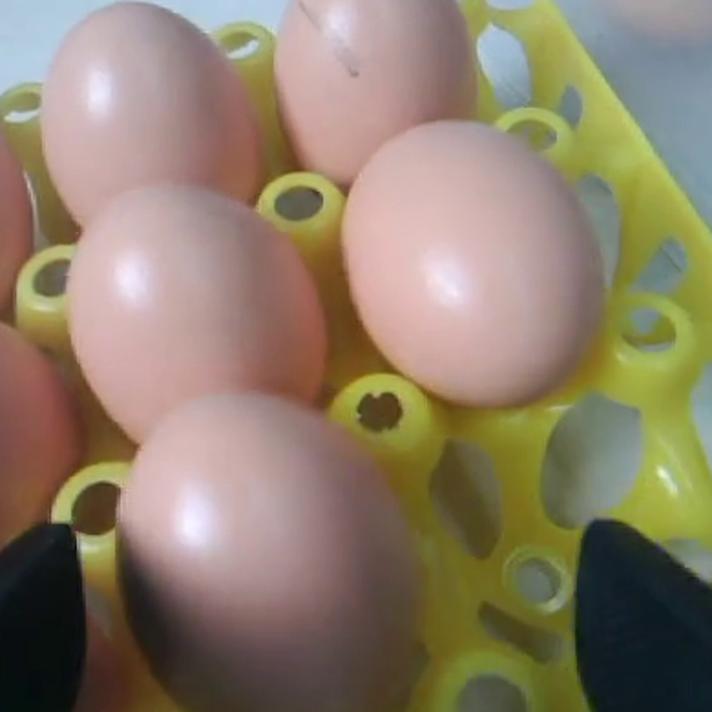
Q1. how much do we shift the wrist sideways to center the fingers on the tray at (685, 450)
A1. Right by 60 mm.

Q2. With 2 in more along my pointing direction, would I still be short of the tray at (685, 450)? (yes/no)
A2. No.

